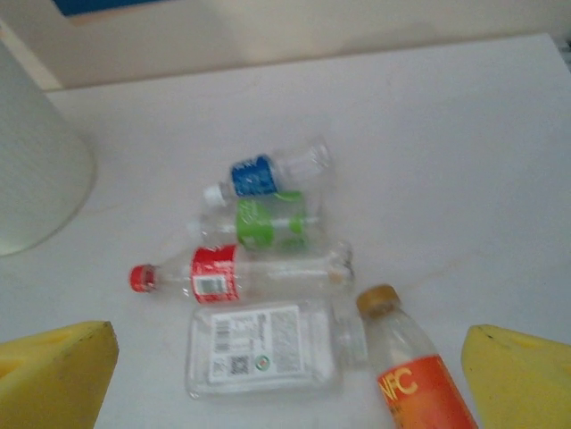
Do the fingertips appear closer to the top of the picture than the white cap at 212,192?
no

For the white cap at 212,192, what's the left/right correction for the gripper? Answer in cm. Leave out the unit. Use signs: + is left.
9.2

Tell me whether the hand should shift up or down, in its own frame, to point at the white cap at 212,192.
down

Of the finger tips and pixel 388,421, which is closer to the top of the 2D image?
the finger tips

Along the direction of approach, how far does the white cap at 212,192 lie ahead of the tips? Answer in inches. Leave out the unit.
12.9

